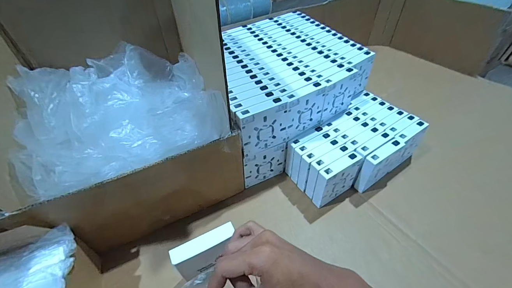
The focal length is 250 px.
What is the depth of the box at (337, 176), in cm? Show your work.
Endpoints: (313, 194), (363, 160)
Actual size ≈ 10.7 cm
Size in the image = sqrt((363 - 313)^2 + (194 - 160)^2) = 60 px
Distance from the camera = focal length * actual size / size in the image = 250 * 10.7 / 60 = 44.6 cm
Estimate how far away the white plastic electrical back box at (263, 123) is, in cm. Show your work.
Endpoints: (234, 120), (286, 104)
Actual size ≈ 9.3 cm
Size in the image = sqrt((286 - 234)^2 + (120 - 104)^2) = 54 px
Distance from the camera = focal length * actual size / size in the image = 250 * 9.3 / 54 = 43.1 cm
